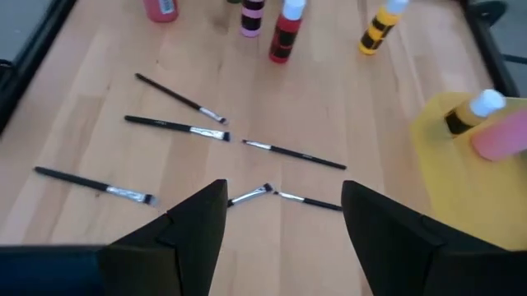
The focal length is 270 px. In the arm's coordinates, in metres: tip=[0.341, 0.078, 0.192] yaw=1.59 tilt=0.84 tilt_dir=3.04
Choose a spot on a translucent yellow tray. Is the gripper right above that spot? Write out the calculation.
Translucent yellow tray: pixel (489, 220)
Going straight down, the gripper lands at: (246, 248)
Error right in the image ≈ 0.326 m
Error up in the image ≈ 0.040 m
Image right, in the arm's axes = (cos(yaw), sin(yaw)) = (cos(1.59), sin(1.59)) = (-0.019, 1.000)
Image up, in the arm's axes = (-sin(yaw), cos(yaw)) = (-1.000, -0.019)
Move = error right * image right + error up * image up = 0.326 * (-0.019, 1.000) + 0.040 * (-1.000, -0.019) = (-0.046, 0.325) m
Goal = tip + move = (0.341, 0.078) + (-0.046, 0.325) = (0.295, 0.403) m
Distance to move = sqrt((-0.046)^2 + 0.325^2) = 0.328 m
Lined up (within 0.02 m)? 0.328 >= 0.02, so no
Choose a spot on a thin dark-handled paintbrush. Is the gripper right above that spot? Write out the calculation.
Thin dark-handled paintbrush: pixel (142, 197)
Going straight down, the gripper lands at: (246, 248)
Error right in the image ≈ -0.117 m
Error up in the image ≈ 0.050 m
Image right, in the arm's axes = (cos(yaw), sin(yaw)) = (cos(1.59), sin(1.59)) = (-0.019, 1.000)
Image up, in the arm's axes = (-sin(yaw), cos(yaw)) = (-1.000, -0.019)
Move = error right * image right + error up * image up = -0.117 * (-0.019, 1.000) + 0.050 * (-1.000, -0.019) = (-0.048, -0.118) m
Goal = tip + move = (0.341, 0.078) + (-0.048, -0.118) = (0.293, -0.040) m
Distance to move = sqrt((-0.048)^2 + (-0.118)^2) = 0.127 m
Lined up (within 0.02 m)? 0.127 >= 0.02, so no
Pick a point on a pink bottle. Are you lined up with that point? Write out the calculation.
Pink bottle: pixel (500, 141)
Going straight down, the gripper lands at: (246, 248)
Error right in the image ≈ 0.345 m
Error up in the image ≈ 0.140 m
Image right, in the arm's axes = (cos(yaw), sin(yaw)) = (cos(1.59), sin(1.59)) = (-0.019, 1.000)
Image up, in the arm's axes = (-sin(yaw), cos(yaw)) = (-1.000, -0.019)
Move = error right * image right + error up * image up = 0.345 * (-0.019, 1.000) + 0.140 * (-1.000, -0.019) = (-0.147, 0.342) m
Goal = tip + move = (0.341, 0.078) + (-0.147, 0.342) = (0.194, 0.420) m
Distance to move = sqrt((-0.147)^2 + 0.342^2) = 0.372 m
Lined up (within 0.02 m)? 0.372 >= 0.02, so no
